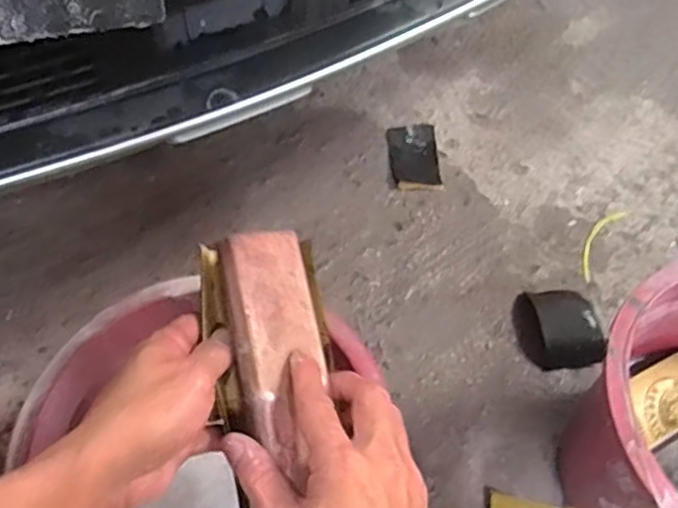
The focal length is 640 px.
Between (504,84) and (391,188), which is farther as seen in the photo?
(504,84)

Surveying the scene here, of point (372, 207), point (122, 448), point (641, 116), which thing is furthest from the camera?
point (641, 116)

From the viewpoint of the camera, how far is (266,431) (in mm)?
367

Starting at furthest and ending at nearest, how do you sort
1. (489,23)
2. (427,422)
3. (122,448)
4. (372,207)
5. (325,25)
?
(489,23) > (372,207) > (427,422) > (325,25) > (122,448)

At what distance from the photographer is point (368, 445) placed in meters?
0.34

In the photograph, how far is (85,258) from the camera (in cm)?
80.7

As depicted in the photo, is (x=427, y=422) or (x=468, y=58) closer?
(x=427, y=422)

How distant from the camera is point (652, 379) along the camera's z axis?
0.64 m

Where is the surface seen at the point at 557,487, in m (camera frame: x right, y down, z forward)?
(0.230, 0.246, 0.675)

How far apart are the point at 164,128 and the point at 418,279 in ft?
1.39

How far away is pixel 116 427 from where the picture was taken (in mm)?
316

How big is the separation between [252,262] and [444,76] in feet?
2.48

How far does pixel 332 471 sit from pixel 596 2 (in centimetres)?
115.0

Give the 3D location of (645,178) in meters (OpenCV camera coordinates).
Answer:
(0.451, -0.110, 0.942)

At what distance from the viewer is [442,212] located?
2.907 ft

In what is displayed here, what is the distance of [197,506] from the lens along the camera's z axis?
54.4cm

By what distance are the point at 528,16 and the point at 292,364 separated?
99.4 centimetres

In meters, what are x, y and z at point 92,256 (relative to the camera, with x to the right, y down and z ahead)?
(-0.312, 0.003, 0.810)

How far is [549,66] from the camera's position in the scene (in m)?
1.08

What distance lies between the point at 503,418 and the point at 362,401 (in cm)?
40.7

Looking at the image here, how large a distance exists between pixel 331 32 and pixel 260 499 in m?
0.39

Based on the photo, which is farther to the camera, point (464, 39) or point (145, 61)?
point (464, 39)

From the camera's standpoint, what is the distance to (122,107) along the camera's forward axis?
0.48 meters
